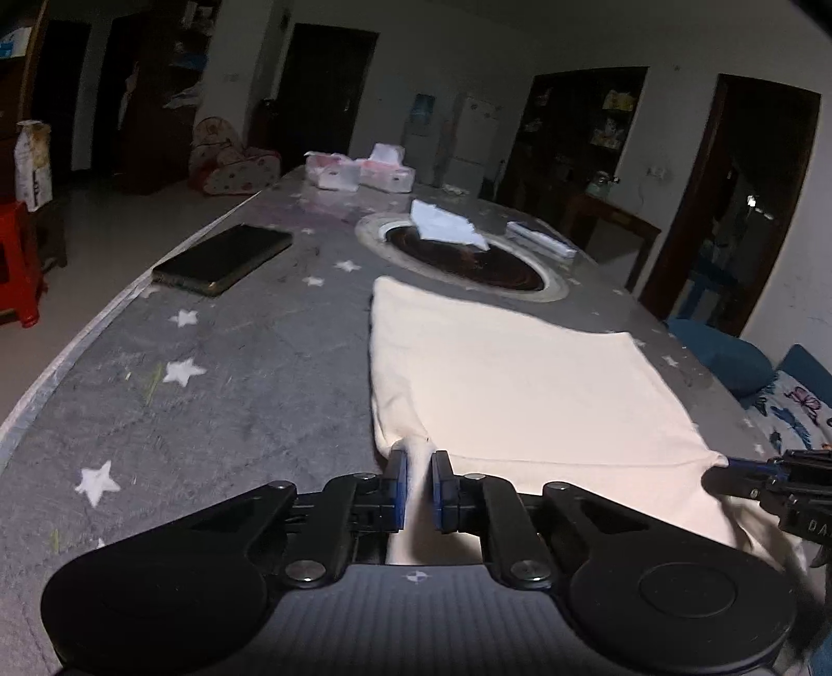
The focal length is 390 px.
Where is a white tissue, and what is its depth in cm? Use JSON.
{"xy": [437, 224], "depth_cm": 61.3}
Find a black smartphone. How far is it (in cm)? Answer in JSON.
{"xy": [226, 257], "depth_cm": 32.1}
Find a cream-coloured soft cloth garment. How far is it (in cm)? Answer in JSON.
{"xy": [524, 400], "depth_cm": 25.3}
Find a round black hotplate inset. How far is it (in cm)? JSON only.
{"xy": [498, 268], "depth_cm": 53.2}
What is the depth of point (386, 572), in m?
0.060
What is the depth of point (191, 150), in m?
3.020
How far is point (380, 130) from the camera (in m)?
4.150
